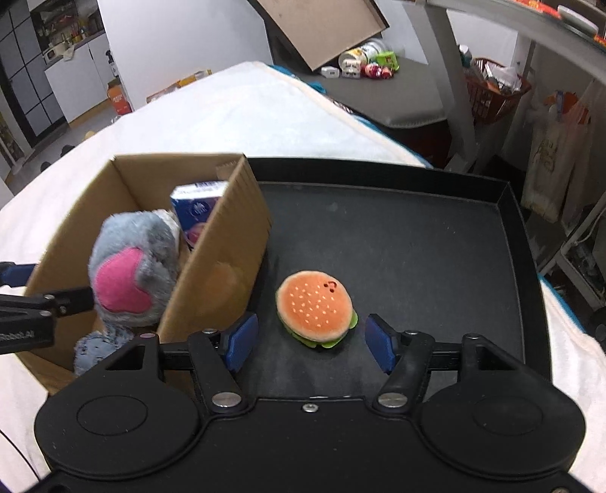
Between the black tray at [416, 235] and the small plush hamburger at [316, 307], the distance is 0.128 m.
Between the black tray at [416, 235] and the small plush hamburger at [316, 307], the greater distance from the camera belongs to the black tray.
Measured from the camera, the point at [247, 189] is 0.195 m away.
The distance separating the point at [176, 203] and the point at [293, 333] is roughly 0.132 m.
